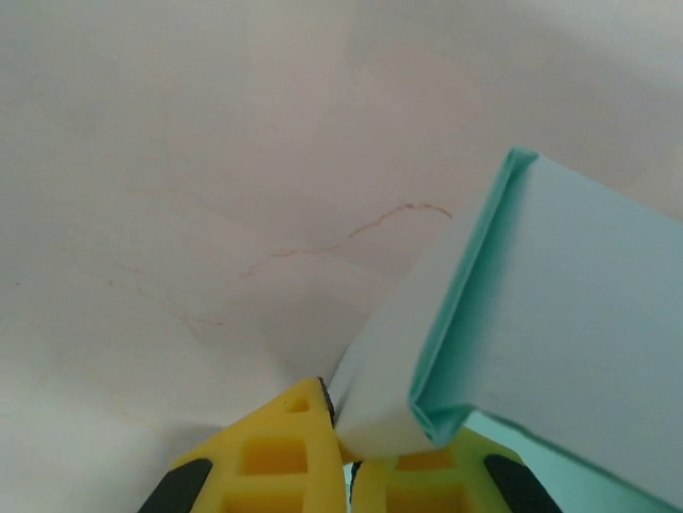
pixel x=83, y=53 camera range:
141 millimetres.
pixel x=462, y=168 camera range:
164 millimetres.
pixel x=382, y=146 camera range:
158 millimetres.
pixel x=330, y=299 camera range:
145 millimetres.
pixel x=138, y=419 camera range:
127 millimetres.
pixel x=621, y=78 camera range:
189 millimetres.
